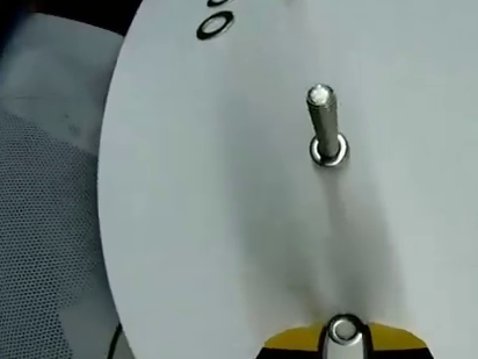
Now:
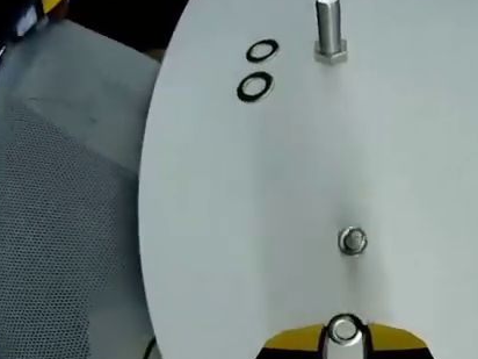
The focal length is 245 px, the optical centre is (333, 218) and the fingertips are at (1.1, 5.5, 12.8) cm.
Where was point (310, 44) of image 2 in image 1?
out of view
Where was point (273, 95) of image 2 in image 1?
[234, 30]
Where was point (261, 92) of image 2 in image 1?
[221, 27]
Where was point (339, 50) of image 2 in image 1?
out of view
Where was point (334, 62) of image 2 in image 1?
out of view
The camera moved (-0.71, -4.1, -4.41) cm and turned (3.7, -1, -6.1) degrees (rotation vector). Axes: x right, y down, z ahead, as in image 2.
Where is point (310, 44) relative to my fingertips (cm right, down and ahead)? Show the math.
In image 1: out of view, so can't triangulate
Estimated depth ≈ 20.4 cm
Right of the camera ≈ -2.4 cm
Down from the camera ≈ -17.7 cm
From the fingertips = (right, down, depth) - fingertips = (-2.4, -17.7, 20.4) - (1.1, 5.5, 12.8) = (-3.5, -23.2, 7.6) cm
Is that point where the fingertips would close? no
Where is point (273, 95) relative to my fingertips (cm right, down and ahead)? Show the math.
In image 1: (234, 30)
Lens distortion: too large to triangulate
Estimated depth ≈ 19.6 cm
Right of the camera ≈ -5.4 cm
Down from the camera ≈ -11.0 cm
From the fingertips = (right, down, depth) - fingertips = (-5.4, -11.0, 19.6) - (1.1, 5.5, 12.8) = (-6.5, -16.5, 6.8) cm
Is that point where the fingertips would close? no
